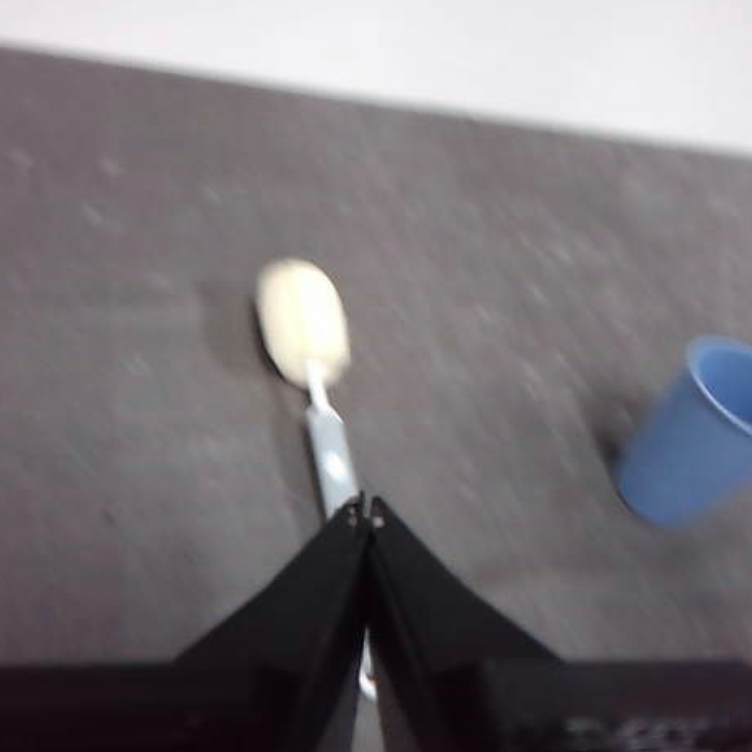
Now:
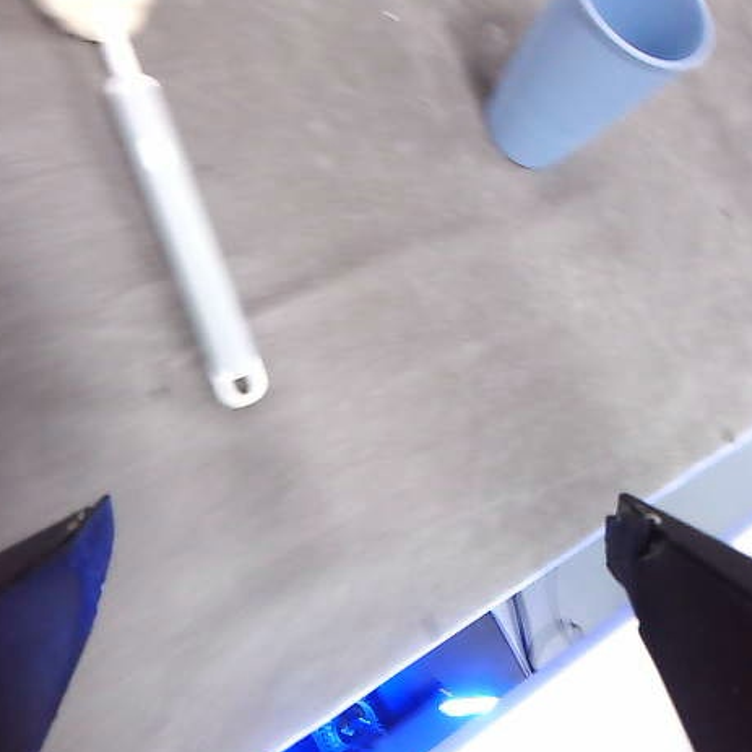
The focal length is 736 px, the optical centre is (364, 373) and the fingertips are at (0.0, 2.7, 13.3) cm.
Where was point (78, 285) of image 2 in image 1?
[255, 562]
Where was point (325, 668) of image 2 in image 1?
out of view
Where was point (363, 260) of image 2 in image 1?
[496, 580]
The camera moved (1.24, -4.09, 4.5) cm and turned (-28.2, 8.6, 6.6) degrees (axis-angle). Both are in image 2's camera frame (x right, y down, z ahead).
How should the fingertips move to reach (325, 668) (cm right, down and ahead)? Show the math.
Same point in image 1: out of view, so can't triangulate
Depth by eye ~ 30.6 cm
Right of the camera = (x - centre x) * depth / focal length = (325 - 364) * 30.6 / 736 = -1.6 cm
Down from the camera = (y - centre y) * depth / focal length = (668 - 373) * 30.6 / 736 = 12.3 cm
From the fingertips = (right, down, depth) - fingertips = (-1.6, 12.3, 30.6) - (0.0, 2.7, 13.3) = (-1.6, 9.6, 17.3) cm
If I closed now, would that point be between the fingertips? no
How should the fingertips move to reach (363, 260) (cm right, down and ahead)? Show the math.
Same point in image 1: (496, 580)
Lens distortion: small
Corrected for the turn = (496, 580) rotated by (28.2, -8.6, -6.6) degrees = (383, 200)
Parallax in y = 200 - 260 = -60 px
Pixels from centre = 200 - 373 = -173 px
Depth = (focal length * move down - pixels from centre * move ahead) / parallax = (736 * (-4.09) - (-173) * 4.5) / (-60) = (-3010.24 - (-778.5)) / (-60) = -2231.74 / (-60) = 37.2 cm
Right of the camera = (x - centre x) * depth / focal length = (363 - 364) * 37.2 / 736 = -0.1 cm
Down from the camera = (y - centre y) * depth / focal length = (260 - 373) * 37.2 / 736 = -5.7 cm
From the fingertips = (right, down, depth) - fingertips = (-0.1, -5.7, 37.2) - (0.0, 2.7, 13.3) = (-0.1, -8.4, 23.9) cm
If I closed now, would that point be between the fingertips? no
